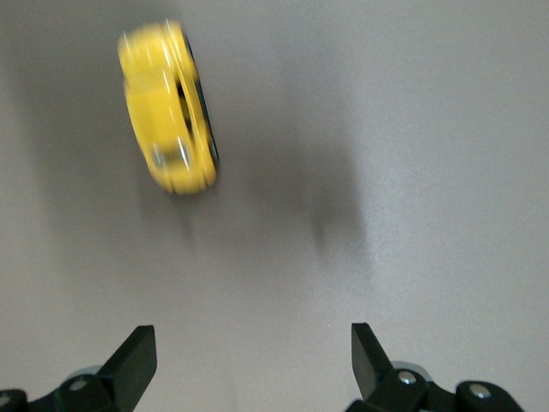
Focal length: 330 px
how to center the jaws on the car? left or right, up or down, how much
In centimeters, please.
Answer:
Left 5.8 cm / up 12.7 cm.
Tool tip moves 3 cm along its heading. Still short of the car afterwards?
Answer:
Yes.
